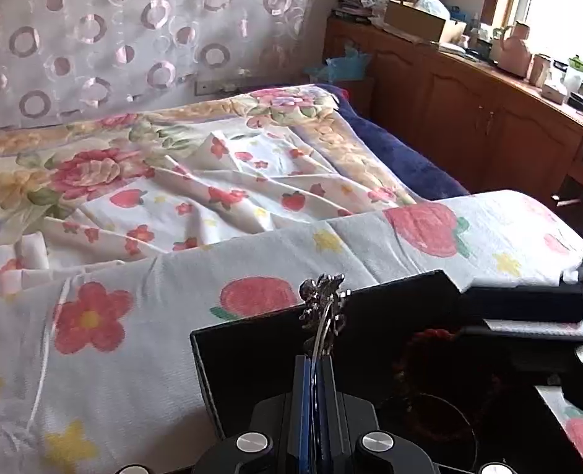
Question: Okay, the spot at (7, 186) versus the spot at (489, 6): which one's closer to the camera? Return JSON.
Answer: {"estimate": "spot at (7, 186)"}

Question: From this vantage point, how far off is the spot at (546, 150) (inches)? Round it. Return JSON.
Answer: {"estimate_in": 43}

Question: Depth check: which is nearer the camera, the spot at (576, 274) or the spot at (341, 44)? Return JSON.
Answer: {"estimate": "spot at (576, 274)"}

Question: Say how far the spot at (381, 139) is from the spot at (546, 150). Answer in inches. Round it. Return JSON.
Answer: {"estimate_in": 24}

